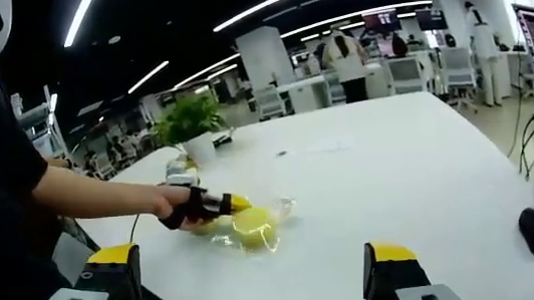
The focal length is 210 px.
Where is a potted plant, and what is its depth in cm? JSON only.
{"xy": [187, 126], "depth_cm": 90.7}
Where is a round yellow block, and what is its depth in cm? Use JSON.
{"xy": [254, 223], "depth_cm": 38.1}
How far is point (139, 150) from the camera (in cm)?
519.9
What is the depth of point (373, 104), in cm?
89.8
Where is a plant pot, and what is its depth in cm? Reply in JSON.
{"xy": [201, 150], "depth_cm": 97.6}
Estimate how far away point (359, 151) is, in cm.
54.6
